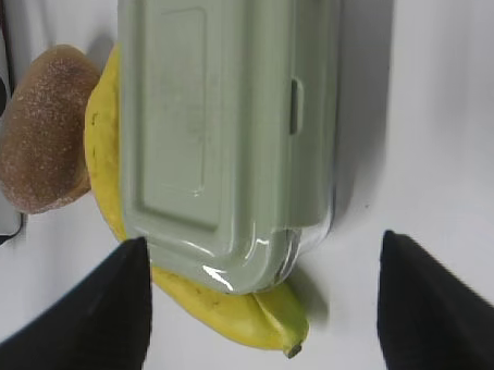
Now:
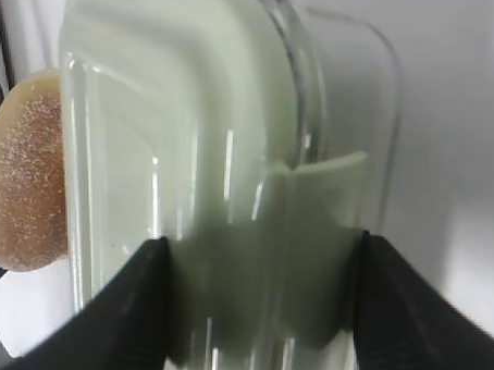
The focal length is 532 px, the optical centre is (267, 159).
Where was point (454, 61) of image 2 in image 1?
out of view
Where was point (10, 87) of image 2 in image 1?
[9, 91]
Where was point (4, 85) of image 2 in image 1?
[6, 86]
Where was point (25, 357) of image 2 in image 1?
on the gripper
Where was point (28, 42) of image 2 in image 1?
[33, 48]
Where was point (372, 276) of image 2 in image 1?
on the gripper
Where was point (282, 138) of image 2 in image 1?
out of view
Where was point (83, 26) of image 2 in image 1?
out of view
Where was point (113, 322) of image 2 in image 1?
on the gripper
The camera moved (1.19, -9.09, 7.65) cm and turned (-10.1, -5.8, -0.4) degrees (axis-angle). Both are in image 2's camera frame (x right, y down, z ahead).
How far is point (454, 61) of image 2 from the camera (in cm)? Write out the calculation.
Same point in image 1: out of view, so can't triangulate
Depth ≈ 12.8 cm
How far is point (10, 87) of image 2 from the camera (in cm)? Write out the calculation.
Same point in image 1: (9, 91)
Lens distortion: small
Corrected for the turn = (9, 91) rotated by (10.1, 5.8, 0.4) degrees = (65, -4)
Disparity in y = -4 - 87 = -91 px
Pixels from centre = -4 - 159 = -163 px
Depth = (focal length · move down - pixels from centre · move ahead) / disparity = (532 · (-9.09) - (-163) · 7.65) / (-91) = (-4835.88 - (-1246.95)) / (-91) = -3588.93 / (-91) = 39.4 cm
